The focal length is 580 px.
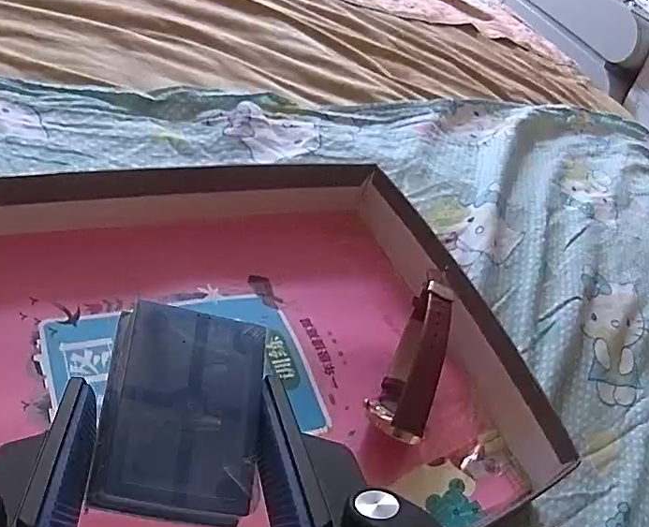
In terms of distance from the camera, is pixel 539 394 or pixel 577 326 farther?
pixel 577 326

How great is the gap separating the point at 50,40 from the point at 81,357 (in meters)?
0.345

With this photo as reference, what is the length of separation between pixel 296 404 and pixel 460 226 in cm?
20.8

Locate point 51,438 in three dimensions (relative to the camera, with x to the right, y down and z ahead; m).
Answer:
(-0.044, 0.030, 0.085)

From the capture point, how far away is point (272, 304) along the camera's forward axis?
303 mm

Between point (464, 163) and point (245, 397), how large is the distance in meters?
0.421

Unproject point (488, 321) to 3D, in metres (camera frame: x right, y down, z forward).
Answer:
(0.091, 0.031, 0.308)

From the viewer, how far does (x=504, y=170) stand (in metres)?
0.475

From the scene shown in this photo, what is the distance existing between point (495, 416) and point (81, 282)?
0.230 meters

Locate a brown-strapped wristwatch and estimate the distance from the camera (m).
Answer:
(414, 364), 0.259 m

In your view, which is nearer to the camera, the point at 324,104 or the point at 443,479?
the point at 443,479

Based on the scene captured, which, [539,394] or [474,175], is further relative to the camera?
[474,175]

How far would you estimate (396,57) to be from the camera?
632mm

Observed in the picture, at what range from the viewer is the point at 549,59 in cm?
90.5

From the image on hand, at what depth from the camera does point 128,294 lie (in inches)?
10.84

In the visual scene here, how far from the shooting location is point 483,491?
267mm

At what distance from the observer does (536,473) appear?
272mm

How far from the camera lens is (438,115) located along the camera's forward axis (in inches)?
20.88
